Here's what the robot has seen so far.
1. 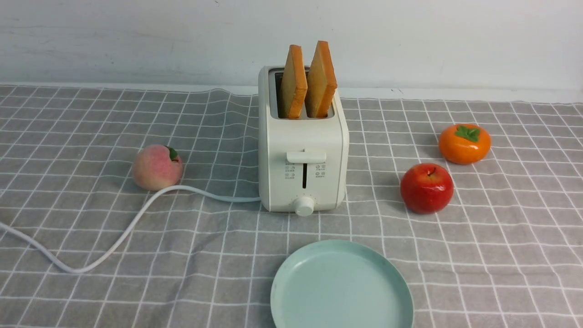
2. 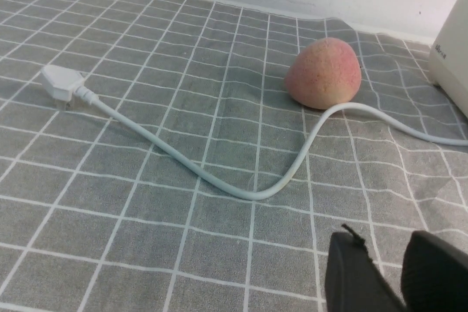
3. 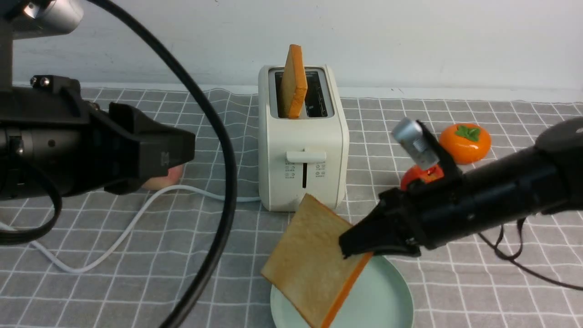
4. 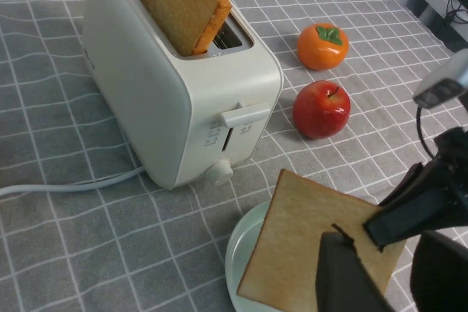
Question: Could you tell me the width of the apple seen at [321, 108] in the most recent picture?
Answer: 8.2 cm

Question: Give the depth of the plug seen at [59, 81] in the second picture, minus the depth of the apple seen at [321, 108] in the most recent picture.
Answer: -19.2 cm

